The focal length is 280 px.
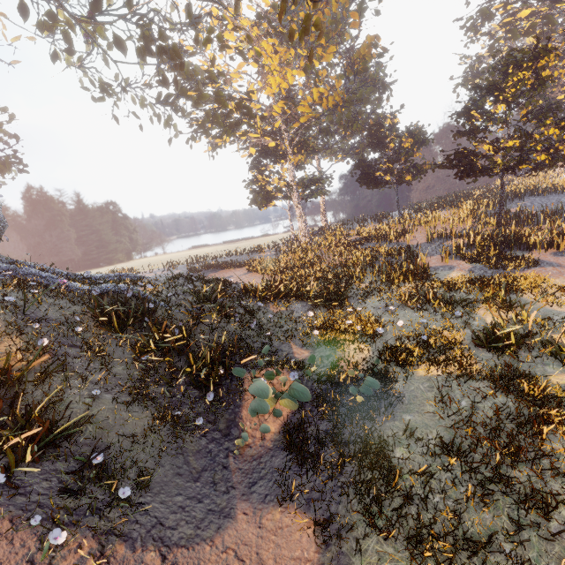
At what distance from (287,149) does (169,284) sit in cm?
2618

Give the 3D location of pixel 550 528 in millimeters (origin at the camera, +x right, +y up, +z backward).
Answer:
(4475, -4107, -4719)

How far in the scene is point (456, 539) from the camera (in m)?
4.88

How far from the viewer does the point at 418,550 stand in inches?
185

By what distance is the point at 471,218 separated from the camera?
27969mm

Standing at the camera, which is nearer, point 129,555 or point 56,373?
point 129,555

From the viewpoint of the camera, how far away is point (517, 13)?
36.1 meters

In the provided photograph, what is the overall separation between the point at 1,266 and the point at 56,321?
3711 mm

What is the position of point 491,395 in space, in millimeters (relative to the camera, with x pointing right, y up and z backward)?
(5474, -2974, -7406)

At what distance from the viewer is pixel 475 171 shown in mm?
18969

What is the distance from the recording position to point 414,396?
7.94 m

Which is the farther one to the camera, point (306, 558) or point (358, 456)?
point (358, 456)

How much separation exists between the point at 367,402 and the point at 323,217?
36.4m

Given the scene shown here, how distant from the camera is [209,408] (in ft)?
26.7

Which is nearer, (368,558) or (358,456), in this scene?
(368,558)

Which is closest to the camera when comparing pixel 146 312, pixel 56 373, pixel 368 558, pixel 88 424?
pixel 368 558

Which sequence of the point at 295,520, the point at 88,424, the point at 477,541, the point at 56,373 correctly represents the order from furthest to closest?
the point at 56,373 → the point at 88,424 → the point at 295,520 → the point at 477,541

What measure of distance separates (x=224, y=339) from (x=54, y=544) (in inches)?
251

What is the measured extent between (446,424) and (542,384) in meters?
2.88

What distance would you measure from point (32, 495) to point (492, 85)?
27.0m

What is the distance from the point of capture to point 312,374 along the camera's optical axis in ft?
30.3

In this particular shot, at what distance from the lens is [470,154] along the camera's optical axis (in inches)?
763

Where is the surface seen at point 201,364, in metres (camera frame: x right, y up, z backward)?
(-2.49, -2.52, -8.70)
